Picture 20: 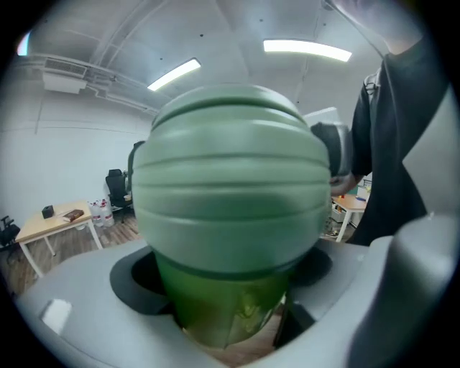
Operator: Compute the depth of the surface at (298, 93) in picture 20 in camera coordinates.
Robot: 2.57 meters
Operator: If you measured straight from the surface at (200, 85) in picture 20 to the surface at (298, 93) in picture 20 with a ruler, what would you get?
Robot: 3.13 meters
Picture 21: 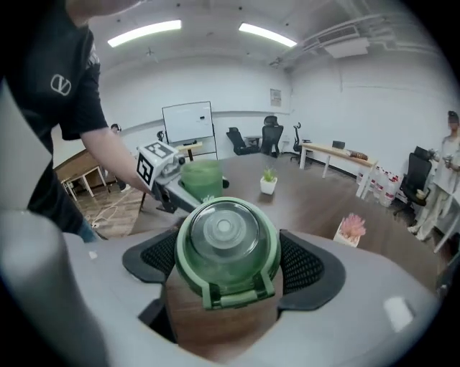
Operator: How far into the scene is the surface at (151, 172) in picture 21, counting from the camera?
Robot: 0.18 meters
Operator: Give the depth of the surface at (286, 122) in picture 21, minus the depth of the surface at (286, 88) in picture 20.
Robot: 0.92 meters
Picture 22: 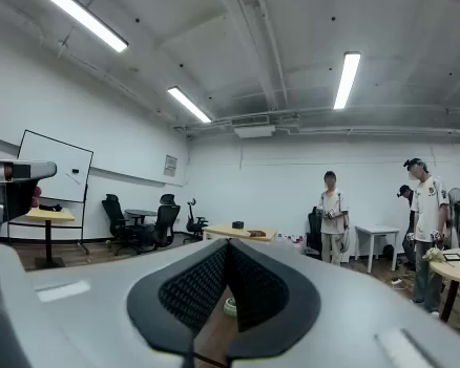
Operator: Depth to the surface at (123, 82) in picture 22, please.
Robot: 2.53 meters
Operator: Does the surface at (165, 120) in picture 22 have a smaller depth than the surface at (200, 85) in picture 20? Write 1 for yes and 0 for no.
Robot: 0
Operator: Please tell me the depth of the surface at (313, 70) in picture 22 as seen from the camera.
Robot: 2.32 meters
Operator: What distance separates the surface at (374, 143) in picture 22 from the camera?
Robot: 2.85 meters
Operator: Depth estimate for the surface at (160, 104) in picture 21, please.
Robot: 2.23 meters
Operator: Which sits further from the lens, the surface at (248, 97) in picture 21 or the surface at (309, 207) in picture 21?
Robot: the surface at (248, 97) in picture 21
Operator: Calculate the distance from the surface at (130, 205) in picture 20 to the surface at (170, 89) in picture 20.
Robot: 3.69 meters
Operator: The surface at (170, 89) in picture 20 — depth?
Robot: 2.55 meters
